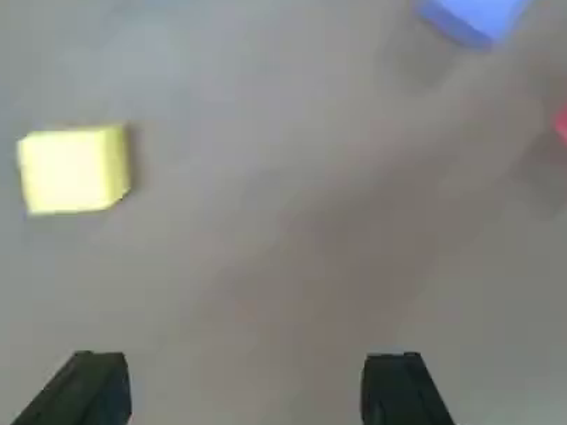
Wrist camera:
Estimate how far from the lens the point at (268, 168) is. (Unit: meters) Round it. 0.48
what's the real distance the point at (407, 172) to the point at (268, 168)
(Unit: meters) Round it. 0.12
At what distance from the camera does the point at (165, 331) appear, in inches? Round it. 20
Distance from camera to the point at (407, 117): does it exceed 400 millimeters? Yep.
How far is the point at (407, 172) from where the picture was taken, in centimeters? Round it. 48
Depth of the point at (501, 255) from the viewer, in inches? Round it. 20
